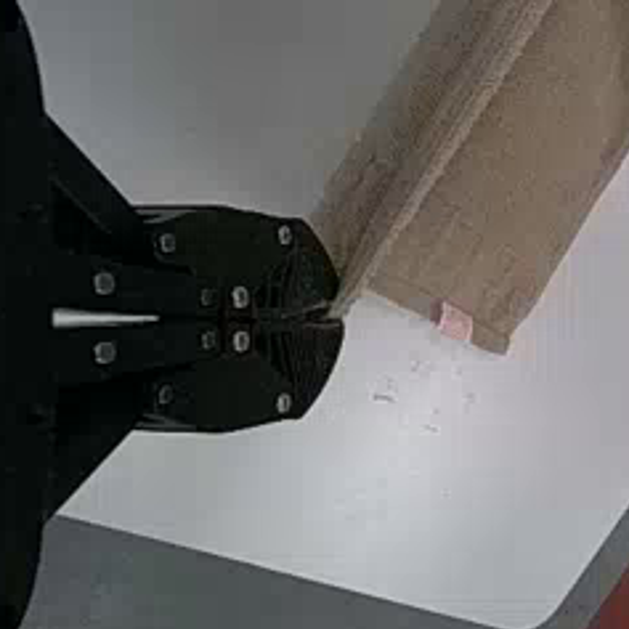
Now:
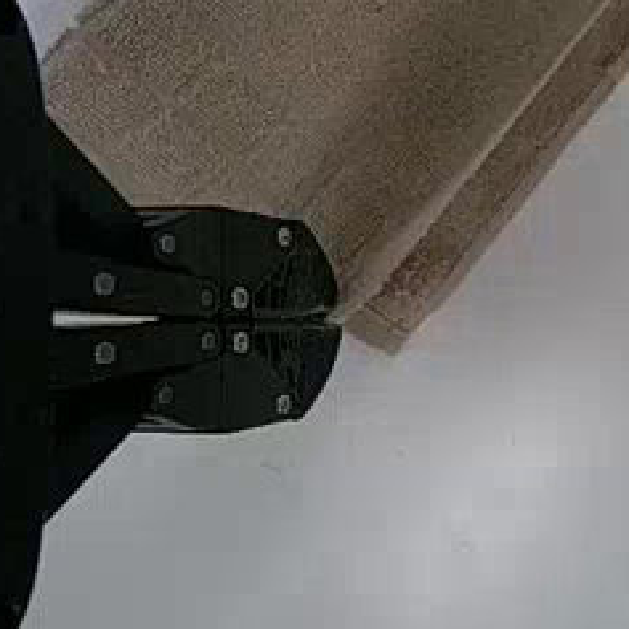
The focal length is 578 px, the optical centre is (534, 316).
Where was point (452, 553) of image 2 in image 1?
[527, 462]
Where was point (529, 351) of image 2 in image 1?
[569, 324]
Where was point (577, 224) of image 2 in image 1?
[594, 239]
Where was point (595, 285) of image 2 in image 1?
[605, 275]
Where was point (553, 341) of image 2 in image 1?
[582, 315]
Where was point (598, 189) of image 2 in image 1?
[605, 215]
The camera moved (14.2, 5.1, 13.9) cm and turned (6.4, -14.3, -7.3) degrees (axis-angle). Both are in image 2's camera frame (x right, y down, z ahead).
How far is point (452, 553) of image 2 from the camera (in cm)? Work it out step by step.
Same point in image 1: (527, 462)
Lens distortion: small
Without the rotation = (527, 462) rotated by (-6.4, 14.3, 7.3) degrees = (652, 545)
Parallax in x = 652 − 452 = 200 px
Pixels from centre = 652 − 534 = 118 px
Depth = (focal length × move right − pixels from centre × move ahead) ÷ parallax = (578 × 14.2 − 118 × 13.9) ÷ 200 = (8207.6 − 1640.2) ÷ 200 = 6567.4 ÷ 200 = 32.8 cm
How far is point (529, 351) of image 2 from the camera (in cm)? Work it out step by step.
Same point in image 1: (569, 324)
Lens distortion: small
Without the rotation = (569, 324) rotated by (-6.4, 14.3, 7.3) degrees = (714, 405)
Parallax in x = 714 − 529 = 185 px
Pixels from centre = 714 − 534 = 180 px
Depth = (focal length × move right − pixels from centre × move ahead) ÷ parallax = (578 × 14.2 − 180 × 13.9) ÷ 185 = (8207.6 − 2502) ÷ 185 = 5705.6 ÷ 185 = 30.8 cm
